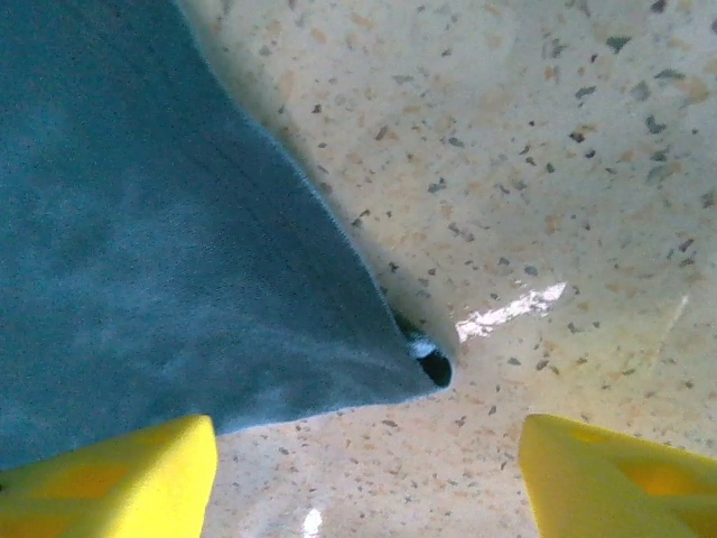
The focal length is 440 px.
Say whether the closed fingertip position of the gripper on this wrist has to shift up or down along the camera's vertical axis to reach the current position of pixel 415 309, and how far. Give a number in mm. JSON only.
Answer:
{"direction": "up", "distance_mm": 26}

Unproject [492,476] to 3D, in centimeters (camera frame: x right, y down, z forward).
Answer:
(3.7, 5.6, 12.1)

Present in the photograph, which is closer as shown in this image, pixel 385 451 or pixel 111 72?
pixel 111 72

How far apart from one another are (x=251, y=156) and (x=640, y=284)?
0.258 feet

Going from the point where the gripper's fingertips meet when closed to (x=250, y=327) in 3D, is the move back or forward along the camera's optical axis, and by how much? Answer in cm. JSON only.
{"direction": "forward", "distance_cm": 2.5}

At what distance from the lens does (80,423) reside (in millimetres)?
168

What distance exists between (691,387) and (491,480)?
0.193 ft

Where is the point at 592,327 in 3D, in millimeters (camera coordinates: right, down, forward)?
(46, 11, 86)

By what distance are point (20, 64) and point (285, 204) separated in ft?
0.222

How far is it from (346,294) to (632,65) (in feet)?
0.222

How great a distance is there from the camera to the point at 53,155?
0.109 m

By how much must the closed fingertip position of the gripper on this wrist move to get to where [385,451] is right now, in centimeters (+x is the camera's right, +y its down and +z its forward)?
(0.6, 1.9, 3.9)

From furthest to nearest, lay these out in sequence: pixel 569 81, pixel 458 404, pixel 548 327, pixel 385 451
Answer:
1. pixel 385 451
2. pixel 458 404
3. pixel 548 327
4. pixel 569 81

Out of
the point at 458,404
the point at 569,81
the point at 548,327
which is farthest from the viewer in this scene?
the point at 458,404

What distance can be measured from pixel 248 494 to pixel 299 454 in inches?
2.06

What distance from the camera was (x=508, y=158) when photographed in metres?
0.074

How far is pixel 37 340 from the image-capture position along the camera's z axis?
148 millimetres

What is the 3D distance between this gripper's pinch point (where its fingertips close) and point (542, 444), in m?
0.035

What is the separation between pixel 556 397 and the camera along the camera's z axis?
3.86 inches

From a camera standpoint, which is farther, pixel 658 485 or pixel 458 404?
pixel 458 404

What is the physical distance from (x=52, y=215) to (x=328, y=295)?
0.268 ft

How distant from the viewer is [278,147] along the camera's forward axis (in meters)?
0.088

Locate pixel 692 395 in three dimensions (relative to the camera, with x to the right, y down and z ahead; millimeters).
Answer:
(66, 24, 86)

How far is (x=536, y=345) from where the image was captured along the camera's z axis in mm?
93

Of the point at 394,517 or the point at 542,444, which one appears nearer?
the point at 542,444

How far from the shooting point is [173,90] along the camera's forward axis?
0.090 m

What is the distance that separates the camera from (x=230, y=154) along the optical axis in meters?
0.093
